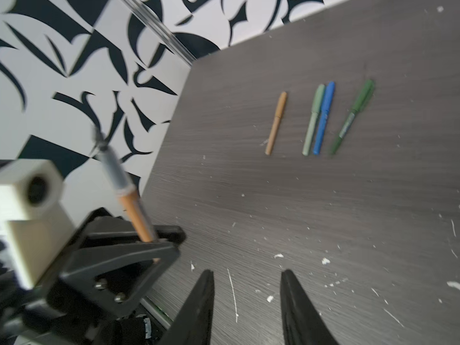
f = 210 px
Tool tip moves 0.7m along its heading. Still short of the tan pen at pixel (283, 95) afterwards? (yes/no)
No

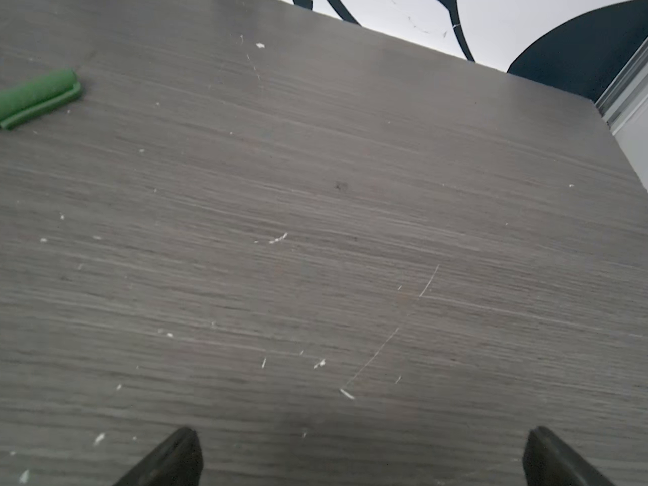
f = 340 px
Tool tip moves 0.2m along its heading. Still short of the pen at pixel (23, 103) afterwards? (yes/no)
No

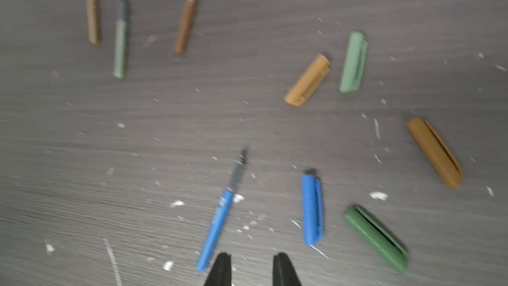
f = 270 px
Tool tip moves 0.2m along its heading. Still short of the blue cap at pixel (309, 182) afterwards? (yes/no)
No

